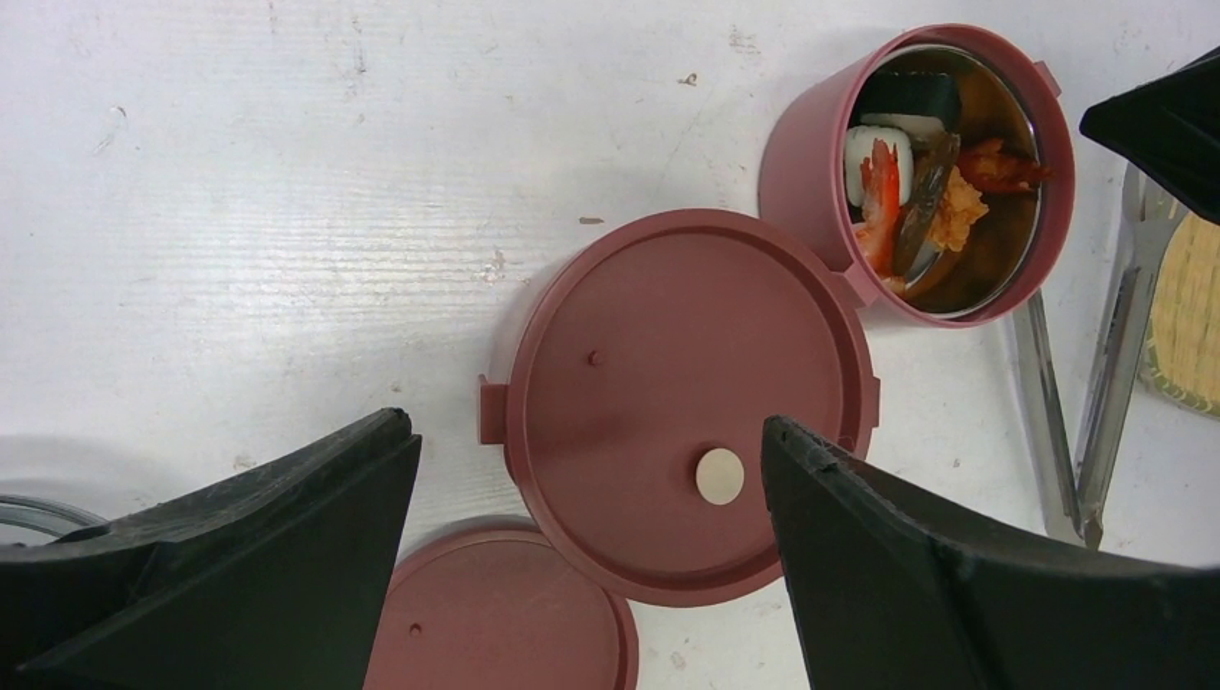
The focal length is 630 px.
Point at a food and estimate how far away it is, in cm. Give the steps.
Pixel: (908, 101)
Opposite edges: (907, 132), (909, 73)
Size in the image = √((909 − 907)² + (132 − 73)²) = 59 px
Real size ≈ 2.8 cm
Distance from the camera = focal length × real size / size in the image = 630 × 2.8 / 59 = 29.9 cm
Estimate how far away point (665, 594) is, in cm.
22.5
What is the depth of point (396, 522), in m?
0.14
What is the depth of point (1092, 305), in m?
0.42
